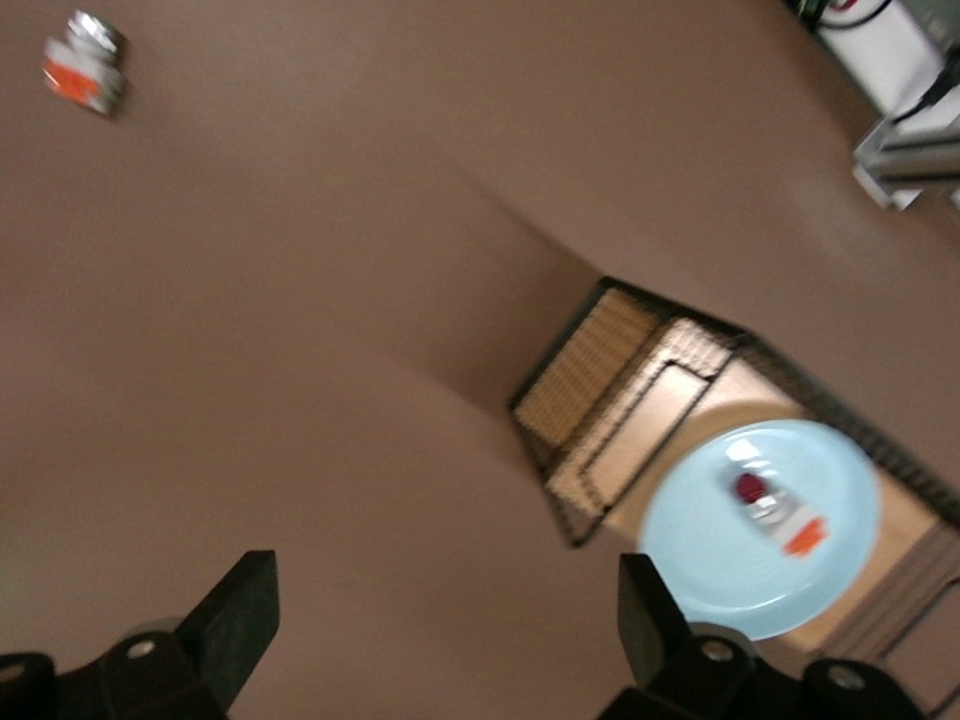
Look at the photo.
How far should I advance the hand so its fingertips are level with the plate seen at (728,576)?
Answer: Approximately 280 millimeters
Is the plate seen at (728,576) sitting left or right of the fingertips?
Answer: Right
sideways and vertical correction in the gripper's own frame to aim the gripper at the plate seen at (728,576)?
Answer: Right by 201 millimeters, then down by 128 millimeters
